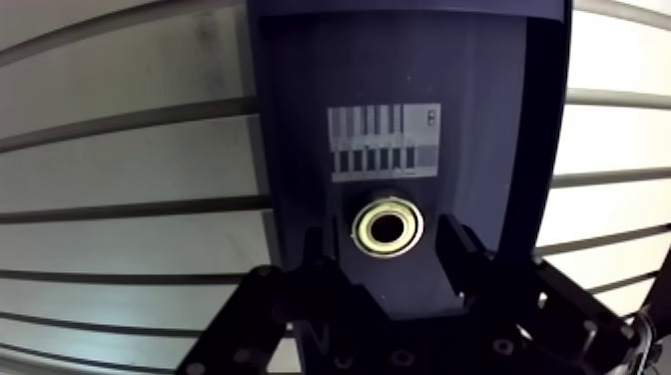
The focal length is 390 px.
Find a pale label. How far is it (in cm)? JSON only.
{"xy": [384, 141], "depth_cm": 16.8}
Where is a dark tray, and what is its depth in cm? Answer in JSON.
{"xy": [480, 120], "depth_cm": 16.3}
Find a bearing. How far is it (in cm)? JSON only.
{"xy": [387, 224], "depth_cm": 18.0}
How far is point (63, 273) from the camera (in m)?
0.22
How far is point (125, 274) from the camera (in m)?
0.22
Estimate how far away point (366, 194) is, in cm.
18.1
